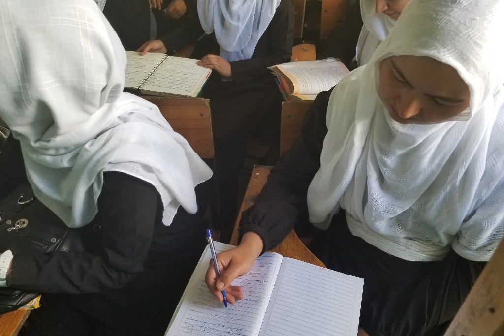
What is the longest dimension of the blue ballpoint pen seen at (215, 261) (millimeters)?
135 mm.
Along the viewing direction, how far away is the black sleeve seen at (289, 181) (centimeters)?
85.9 cm.
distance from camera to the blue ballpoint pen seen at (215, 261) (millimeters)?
703 mm.
